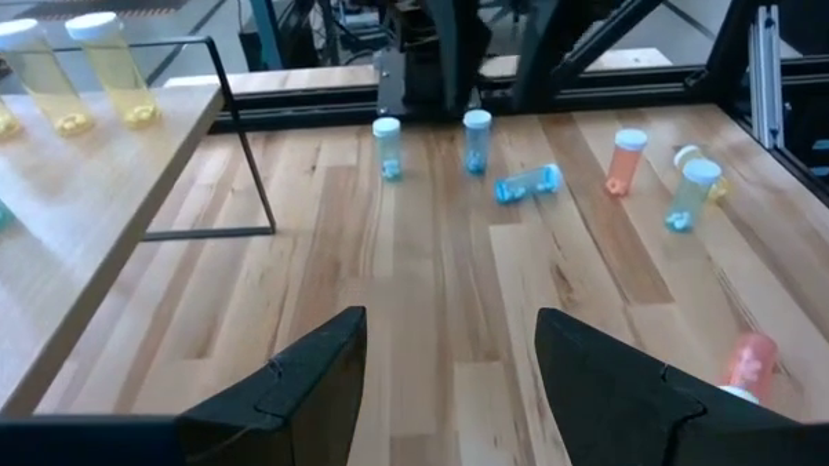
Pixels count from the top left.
horizontal and vertical fingertip correction for the yellow bottle at 17,36 ... left 23.2 cm, up 8.4 cm
Up/down to aim the jaws at the pink bottle at 752,363 (camera frame) ... down
side offset from the fingertips to the pink bottle at 752,363 ... right 20.3 cm
fingers to the pink bottle at 752,363 forward along the gripper's pointing direction ... 14.6 cm
the yellow bottle at 17,36 z distance from camera ... 24.4 cm
